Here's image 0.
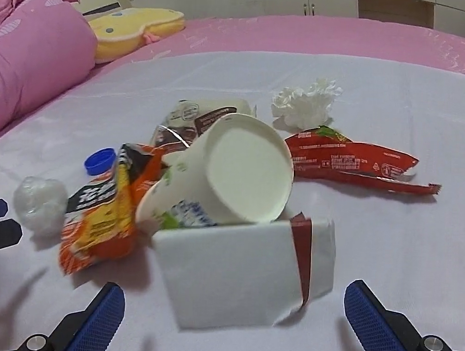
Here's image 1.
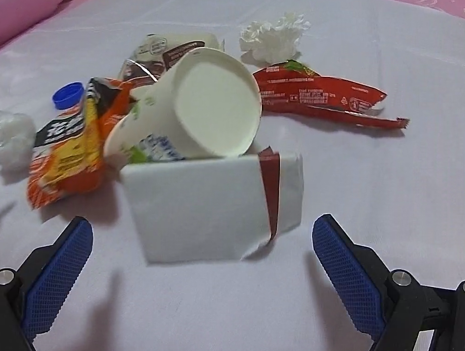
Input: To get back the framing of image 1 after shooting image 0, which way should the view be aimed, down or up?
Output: Down.
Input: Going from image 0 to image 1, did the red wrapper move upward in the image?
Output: Yes.
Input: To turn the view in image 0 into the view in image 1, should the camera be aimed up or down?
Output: Down.
